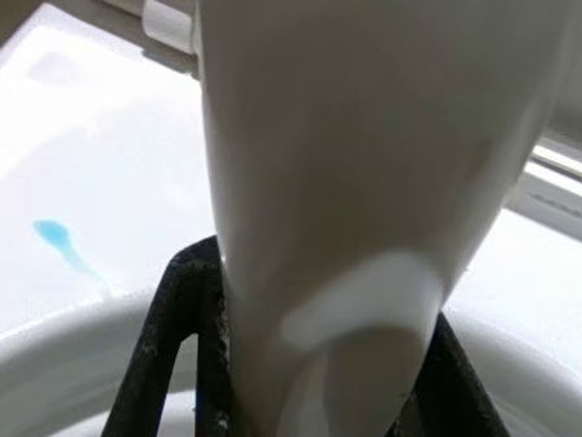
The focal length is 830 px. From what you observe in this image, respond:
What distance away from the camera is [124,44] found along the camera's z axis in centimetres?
31.0

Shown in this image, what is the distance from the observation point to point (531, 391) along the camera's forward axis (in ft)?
0.86

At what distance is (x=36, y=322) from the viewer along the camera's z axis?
24.0cm

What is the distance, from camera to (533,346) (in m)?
0.26

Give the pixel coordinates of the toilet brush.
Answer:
[361, 166]

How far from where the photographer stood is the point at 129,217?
26.6 centimetres

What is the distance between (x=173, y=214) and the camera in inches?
10.60

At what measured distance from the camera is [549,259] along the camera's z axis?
0.908 feet

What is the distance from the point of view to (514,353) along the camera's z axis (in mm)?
259
